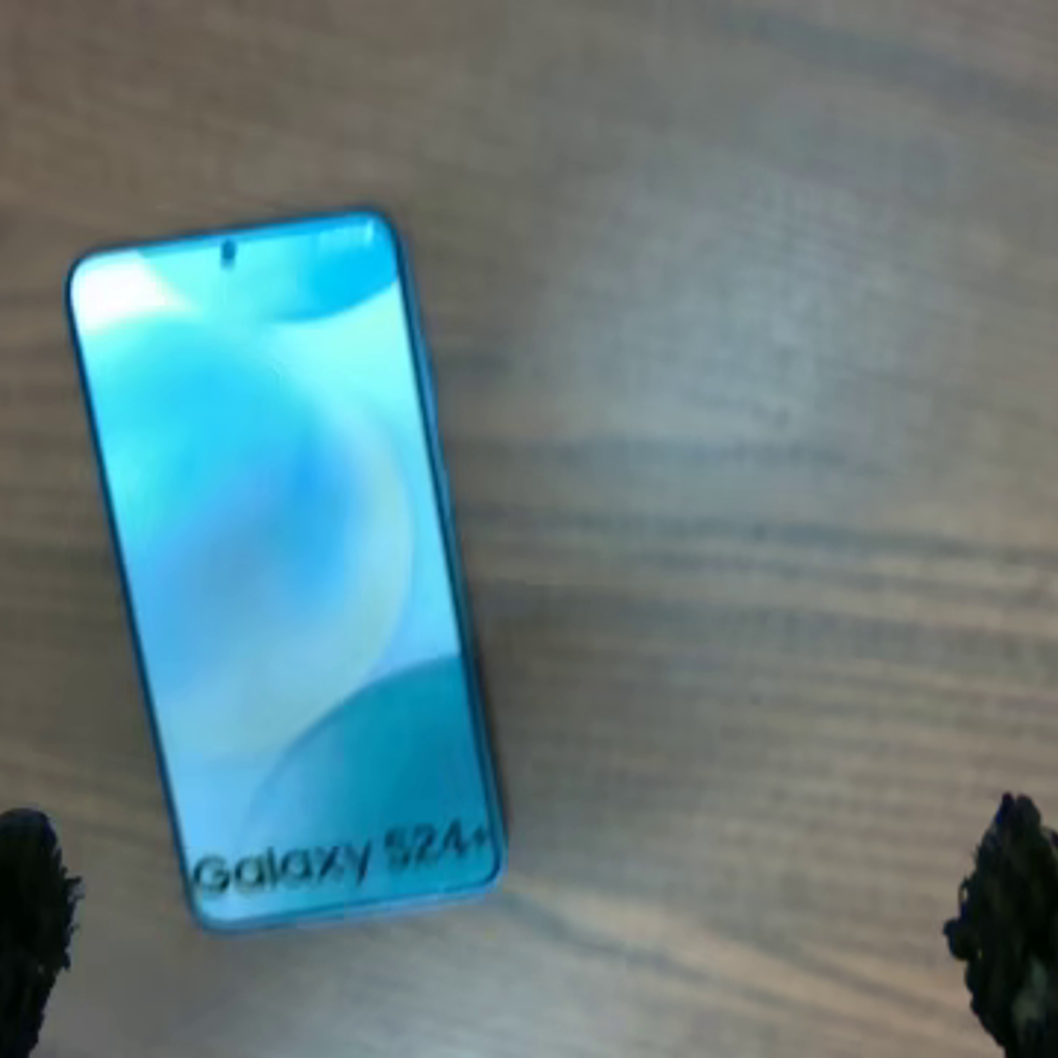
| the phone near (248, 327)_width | 2.9in |
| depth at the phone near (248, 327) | 8.2in |
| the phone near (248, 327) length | 6.2in |
